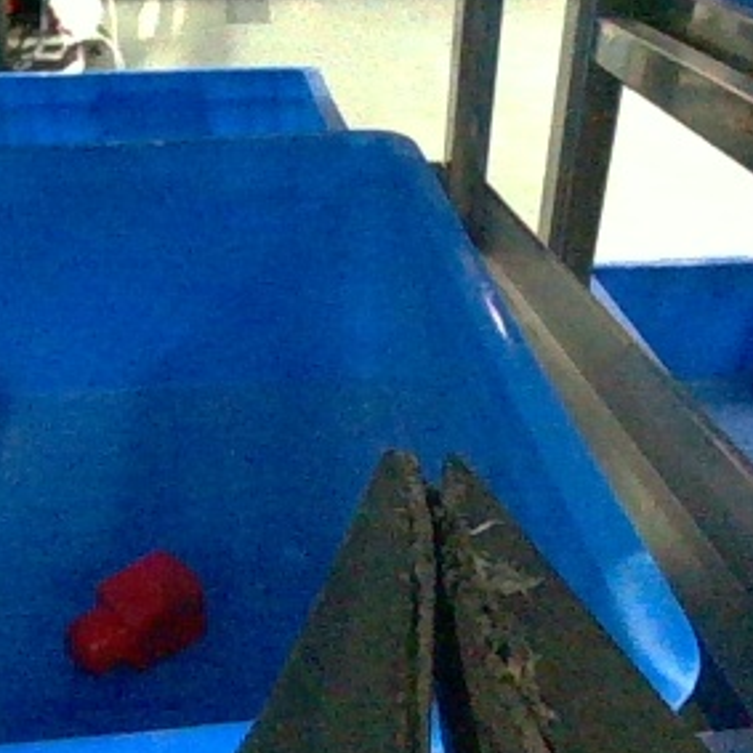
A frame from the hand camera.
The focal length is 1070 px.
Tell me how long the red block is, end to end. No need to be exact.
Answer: About 6cm
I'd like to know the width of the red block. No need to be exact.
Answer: About 4cm
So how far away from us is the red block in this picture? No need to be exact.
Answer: About 47cm
